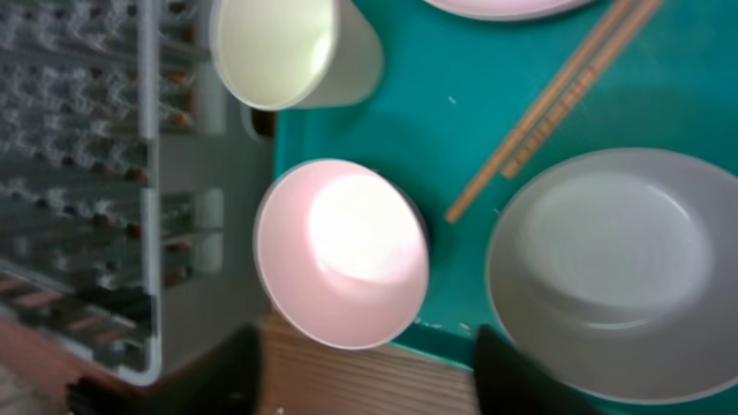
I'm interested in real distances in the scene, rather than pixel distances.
The spot at [446, 387] lies at a distance from the spot at [472, 176] of about 153 millimeters.
The spot at [605, 52] lies at a distance from the spot at [443, 85] of about 88 millimeters.
The spot at [431, 93] lies at a distance from the spot at [303, 286] of about 158 millimeters.
Looking at the spot at [443, 85] and the spot at [58, 97], what sits nearer the lens is the spot at [443, 85].
